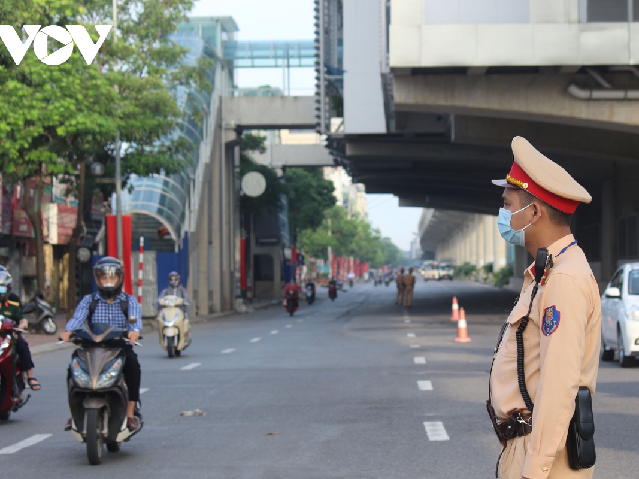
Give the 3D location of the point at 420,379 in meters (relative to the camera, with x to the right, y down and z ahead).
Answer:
(1.46, 2.02, 13.59)

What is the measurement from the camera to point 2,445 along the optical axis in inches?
351

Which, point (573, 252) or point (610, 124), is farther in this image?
point (610, 124)

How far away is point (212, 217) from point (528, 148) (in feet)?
130

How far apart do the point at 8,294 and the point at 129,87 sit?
17698mm

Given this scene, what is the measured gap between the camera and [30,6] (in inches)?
591

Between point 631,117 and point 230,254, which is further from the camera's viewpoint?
point 230,254

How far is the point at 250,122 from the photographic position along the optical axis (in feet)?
143

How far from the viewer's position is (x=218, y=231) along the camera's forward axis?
4295cm

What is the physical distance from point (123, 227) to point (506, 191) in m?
26.4

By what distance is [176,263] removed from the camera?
3361cm

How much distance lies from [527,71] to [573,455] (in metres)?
23.4

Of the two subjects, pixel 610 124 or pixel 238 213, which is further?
pixel 238 213

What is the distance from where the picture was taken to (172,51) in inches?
1141

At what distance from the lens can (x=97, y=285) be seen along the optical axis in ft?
28.5

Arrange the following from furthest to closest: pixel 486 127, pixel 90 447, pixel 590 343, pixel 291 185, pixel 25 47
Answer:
pixel 291 185, pixel 486 127, pixel 25 47, pixel 90 447, pixel 590 343

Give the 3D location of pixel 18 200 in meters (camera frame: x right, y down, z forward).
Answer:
(-11.60, -1.51, 36.39)

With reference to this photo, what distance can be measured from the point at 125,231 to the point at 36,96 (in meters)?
7.05

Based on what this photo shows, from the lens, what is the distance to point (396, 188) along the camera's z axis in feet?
184

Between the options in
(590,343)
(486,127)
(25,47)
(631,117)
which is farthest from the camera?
(486,127)

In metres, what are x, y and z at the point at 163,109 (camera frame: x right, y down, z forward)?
(-4.59, -3.82, 27.78)

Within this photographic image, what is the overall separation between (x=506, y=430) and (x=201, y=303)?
121ft

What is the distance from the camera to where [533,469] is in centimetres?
310
